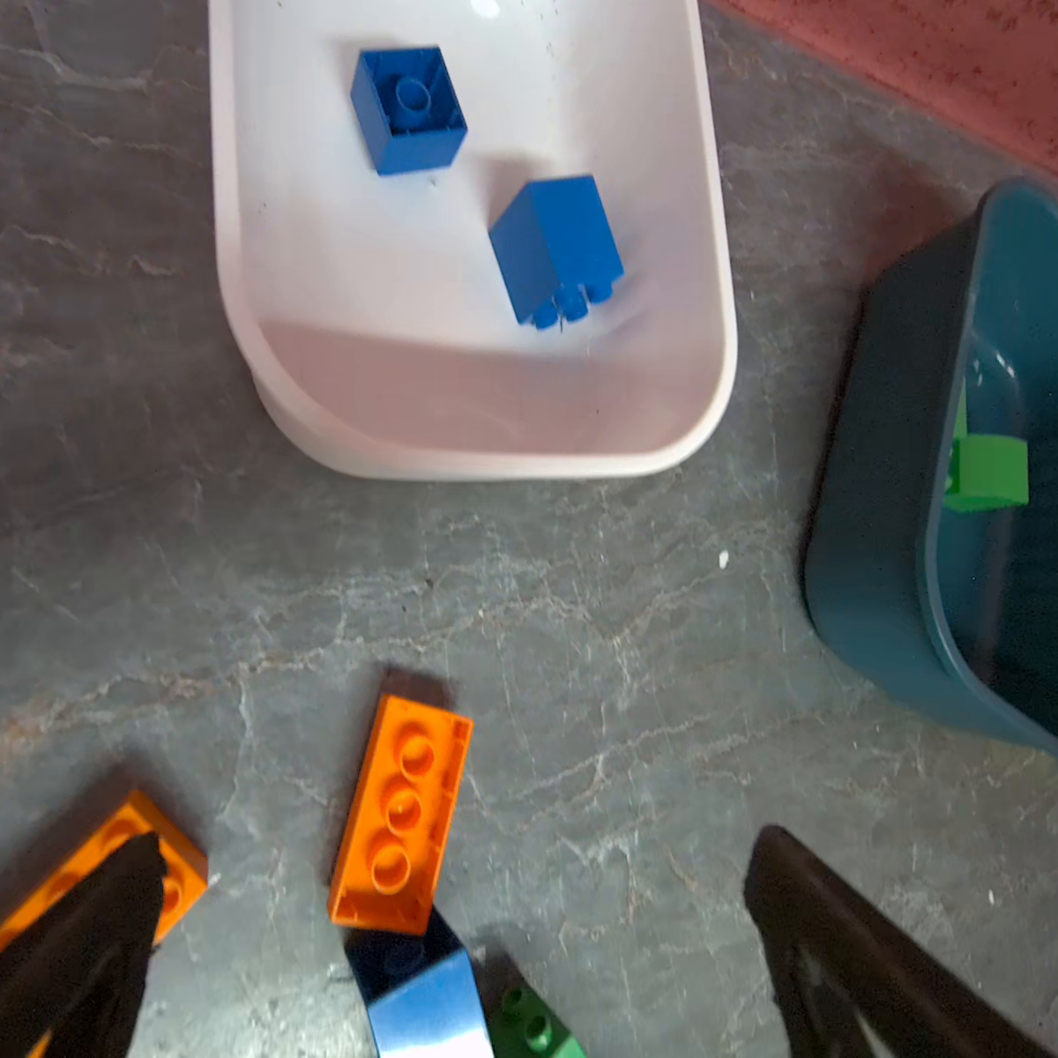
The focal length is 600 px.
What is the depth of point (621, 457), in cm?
17.7
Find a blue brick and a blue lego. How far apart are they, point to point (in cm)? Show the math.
Blue brick: at (418, 986), depth: about 17.1 cm
Blue lego: at (553, 240), depth: about 21.7 cm
Difference across the image: about 22.6 cm
Depth difference = 21.7 - 17.1 = 4.6 cm
Total distance = sqrt(difference across the image^2 + depth difference^2) = sqrt(22.6^2 + 4.6^2) = 23.1 cm
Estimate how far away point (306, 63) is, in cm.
22.5
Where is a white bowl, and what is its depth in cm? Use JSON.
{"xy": [406, 380], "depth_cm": 22.3}
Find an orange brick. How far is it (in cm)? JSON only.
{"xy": [418, 743], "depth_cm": 20.2}
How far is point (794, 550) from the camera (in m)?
0.29
